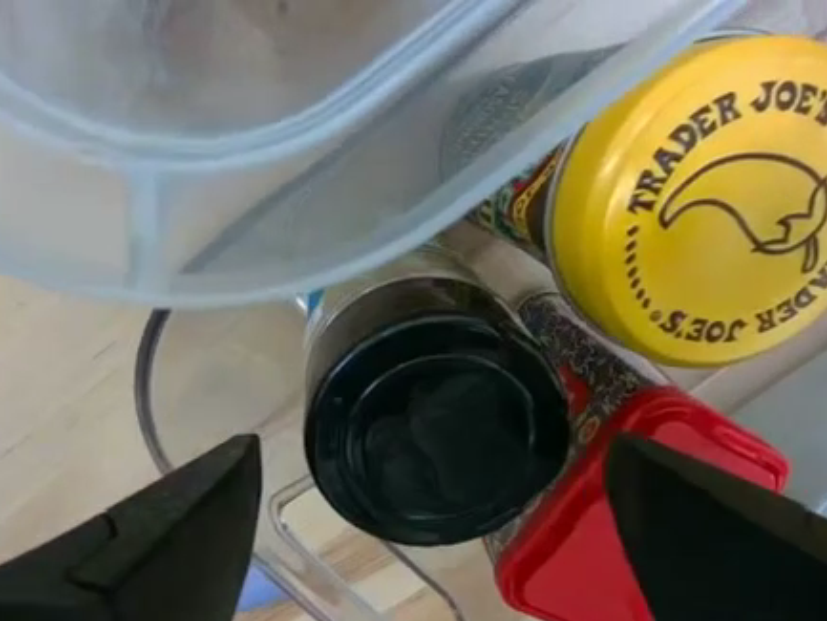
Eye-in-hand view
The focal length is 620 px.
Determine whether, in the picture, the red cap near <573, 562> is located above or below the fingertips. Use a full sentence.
In the picture, the red cap near <573, 562> is below the fingertips.

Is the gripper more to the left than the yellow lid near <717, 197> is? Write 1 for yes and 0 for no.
1

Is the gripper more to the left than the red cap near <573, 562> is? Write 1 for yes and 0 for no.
1

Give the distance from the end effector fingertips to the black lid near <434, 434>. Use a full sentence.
Measured at the fingertips, my distance to the black lid near <434, 434> is 0.3 inches.

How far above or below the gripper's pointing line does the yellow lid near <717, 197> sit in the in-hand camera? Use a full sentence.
On the wrist cam picture, the yellow lid near <717, 197> is away from where the fingers aim, vertically, by 1.8 inches up.

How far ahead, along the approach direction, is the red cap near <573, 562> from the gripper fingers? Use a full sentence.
The remaining forward travel before the fingers are even with the red cap near <573, 562> is 1.2 inches.

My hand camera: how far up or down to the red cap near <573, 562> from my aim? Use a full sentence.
The tool-frame vertical offset from the gripper line to the red cap near <573, 562> comes out to 1.8 inches down.

